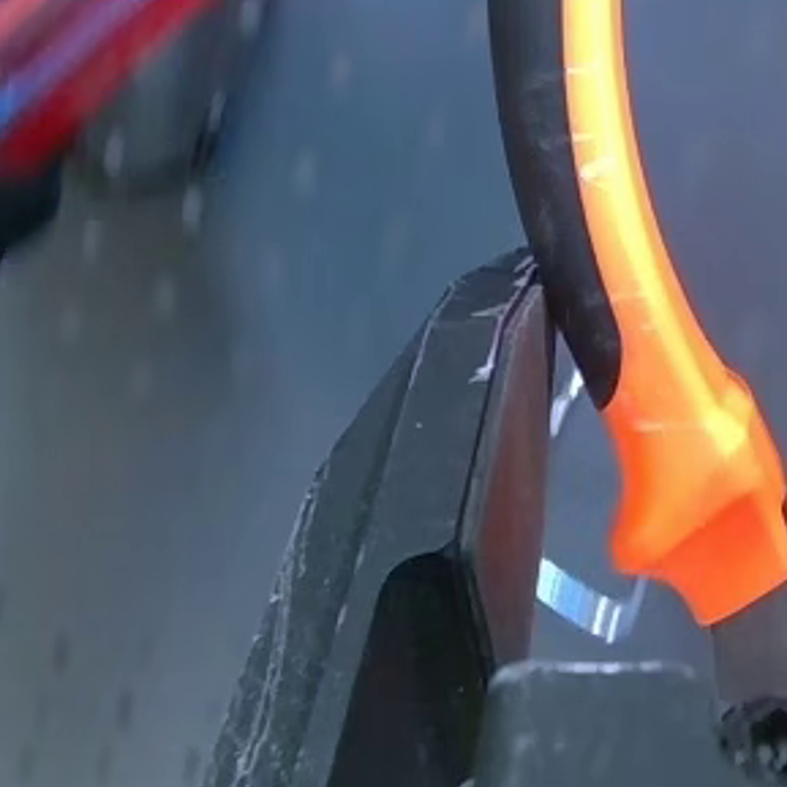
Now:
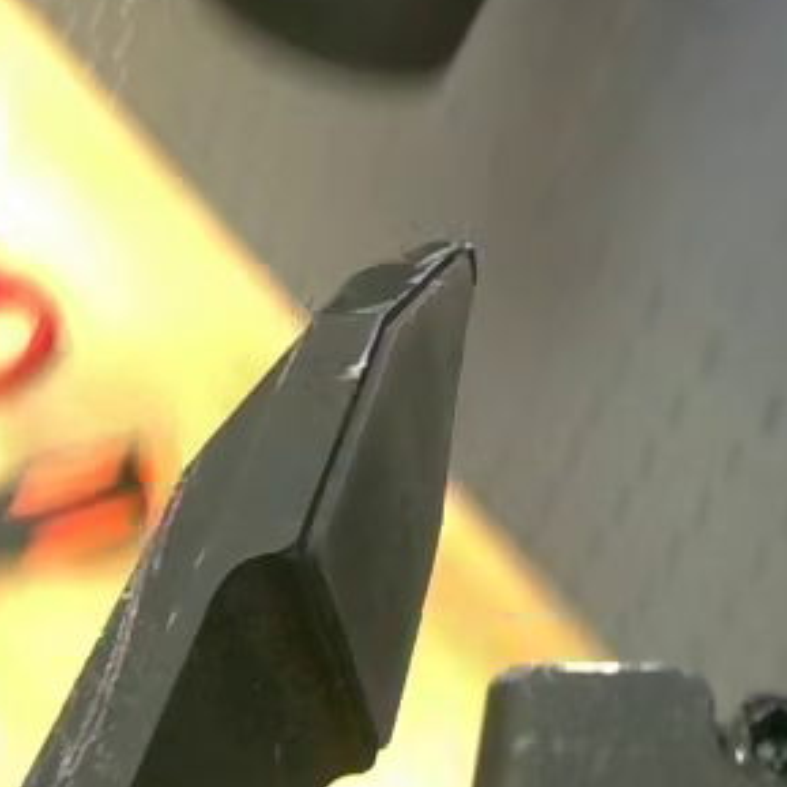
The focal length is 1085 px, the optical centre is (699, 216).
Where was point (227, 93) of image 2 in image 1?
out of view
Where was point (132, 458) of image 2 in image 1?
out of view
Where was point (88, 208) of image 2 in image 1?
out of view
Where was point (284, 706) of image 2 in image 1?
on the gripper
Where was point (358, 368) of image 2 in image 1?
on the gripper
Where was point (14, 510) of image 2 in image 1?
out of view
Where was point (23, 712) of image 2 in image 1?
out of view
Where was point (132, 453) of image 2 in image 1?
out of view
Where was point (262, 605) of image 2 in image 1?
on the gripper
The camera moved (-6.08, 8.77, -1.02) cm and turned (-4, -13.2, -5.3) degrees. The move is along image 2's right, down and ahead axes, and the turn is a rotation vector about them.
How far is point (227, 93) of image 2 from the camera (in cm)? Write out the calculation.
Same point in image 1: out of view, so can't triangulate
Depth: about 44.1 cm
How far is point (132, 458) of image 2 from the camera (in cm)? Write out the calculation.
Same point in image 1: out of view, so can't triangulate
Depth: about 34.6 cm
